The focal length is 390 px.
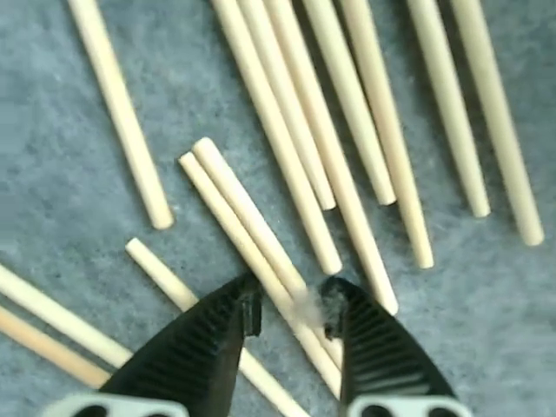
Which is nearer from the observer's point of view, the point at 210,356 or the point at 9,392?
the point at 210,356

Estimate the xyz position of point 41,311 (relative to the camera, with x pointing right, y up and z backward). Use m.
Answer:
(-0.068, -0.028, -0.108)

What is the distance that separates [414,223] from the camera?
103 millimetres

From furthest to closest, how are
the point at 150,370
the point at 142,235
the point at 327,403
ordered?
the point at 327,403, the point at 142,235, the point at 150,370

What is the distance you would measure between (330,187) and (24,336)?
97 millimetres

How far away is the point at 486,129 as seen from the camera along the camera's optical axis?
3.84 inches

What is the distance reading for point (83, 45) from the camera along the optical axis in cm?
8.8

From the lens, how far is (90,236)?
104 mm

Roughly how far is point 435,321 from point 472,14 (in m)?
0.08

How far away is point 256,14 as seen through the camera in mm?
85

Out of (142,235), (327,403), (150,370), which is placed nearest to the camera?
(150,370)

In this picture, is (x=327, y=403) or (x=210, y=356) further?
(x=327, y=403)

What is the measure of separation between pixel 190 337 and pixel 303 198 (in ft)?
0.14

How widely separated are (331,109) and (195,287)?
61mm

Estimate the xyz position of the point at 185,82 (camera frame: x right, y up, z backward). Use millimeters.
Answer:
(-24, 29, -91)

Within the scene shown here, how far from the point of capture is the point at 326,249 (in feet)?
0.34

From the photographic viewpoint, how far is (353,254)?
0.11 metres

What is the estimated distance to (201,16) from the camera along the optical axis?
86 mm

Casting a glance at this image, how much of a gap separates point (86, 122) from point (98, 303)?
2.00 inches

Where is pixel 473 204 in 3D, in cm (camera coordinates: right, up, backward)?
(4.8, 0.1, -10.2)

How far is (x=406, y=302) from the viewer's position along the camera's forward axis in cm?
11.5

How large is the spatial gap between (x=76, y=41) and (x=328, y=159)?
0.06 m

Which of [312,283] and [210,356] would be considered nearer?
[210,356]
